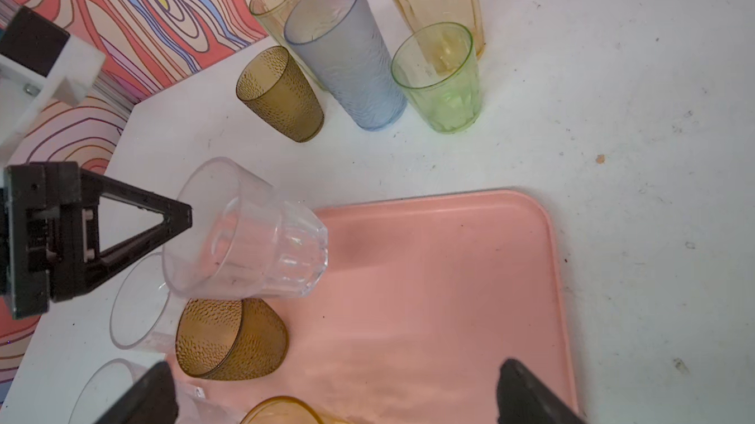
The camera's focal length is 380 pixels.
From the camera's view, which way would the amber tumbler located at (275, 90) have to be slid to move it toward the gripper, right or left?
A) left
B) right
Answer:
B
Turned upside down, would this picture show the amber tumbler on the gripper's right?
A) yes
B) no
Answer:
A
